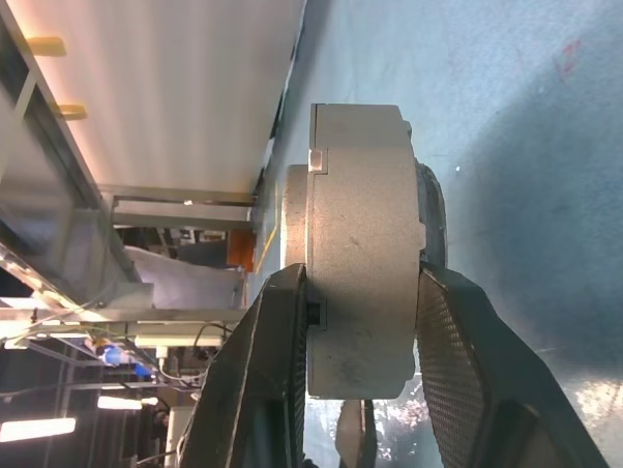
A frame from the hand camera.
Checking: how far is the point at (201,107) from the motor housing at pixel (359,250)? No need to be exact.
roughly 780 mm
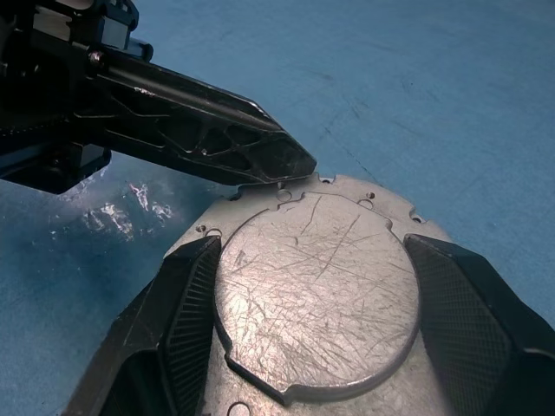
Checking: how far is the lid at pixel (316,295) from the point at (269,204)? No need to be exact.
roughly 35 mm
